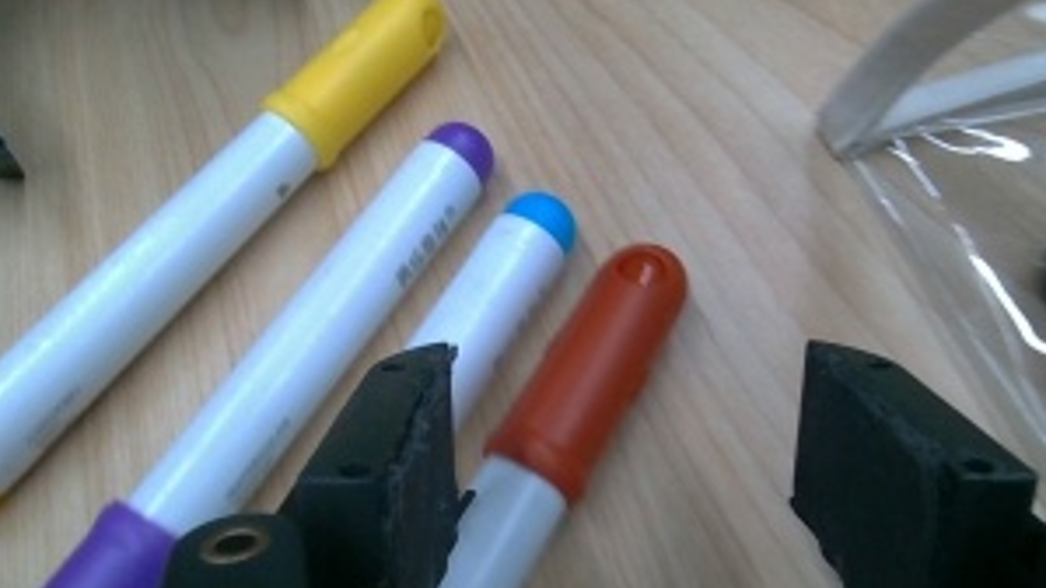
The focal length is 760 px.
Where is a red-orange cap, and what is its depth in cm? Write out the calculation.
Pixel: (585, 383)
Opposite edges: (552, 337), (640, 388)
Apparent size = √((640 - 552)² + (388 - 337)²) = 102 px
Real size ≈ 1.6 cm
Distance = focal length × real size / apparent size = 760 × 1.6 / 102 = 11.9 cm
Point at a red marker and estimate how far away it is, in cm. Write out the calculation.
Pixel: (543, 446)
Opposite edges: (472, 488), (547, 534)
Apparent size = √((547 - 472)² + (534 - 488)²) = 88 px
Real size ≈ 1.3 cm
Distance = focal length × real size / apparent size = 760 × 1.3 / 88 = 11.2 cm
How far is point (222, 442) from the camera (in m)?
0.117
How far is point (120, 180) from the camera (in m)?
0.160
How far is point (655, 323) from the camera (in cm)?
12.6
